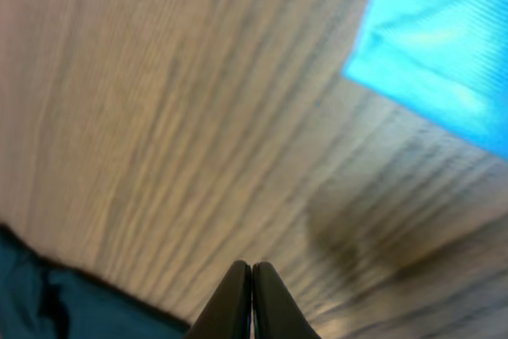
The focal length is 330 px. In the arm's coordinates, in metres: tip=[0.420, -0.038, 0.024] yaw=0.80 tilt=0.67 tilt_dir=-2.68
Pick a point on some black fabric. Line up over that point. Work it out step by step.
Black fabric: at (54, 306)
Where the gripper would land: (306, 236)
Offset right in the image ≈ -0.244 m
Offset up in the image ≈ -0.139 m
Image right, in the arm's axes = (cos(yaw), sin(yaw)) = (cos(0.80), sin(0.80)) = (0.697, 0.717)
Image up, in the arm's axes = (-sin(yaw), cos(yaw)) = (-0.717, 0.697)
Move = offset right · image right + offset up · image up = -0.244 · (0.697, 0.717) + (-0.139) · (-0.717, 0.697) = (-0.070, -0.272) m
Goal = tip + move = (0.420, -0.038) + (-0.070, -0.272) = (0.350, -0.310) m
Length of the move = √((-0.070)² + (-0.272)²) = 0.281 m
Already lined up (within 0.02 m)? 0.281 ≥ 0.02, so no
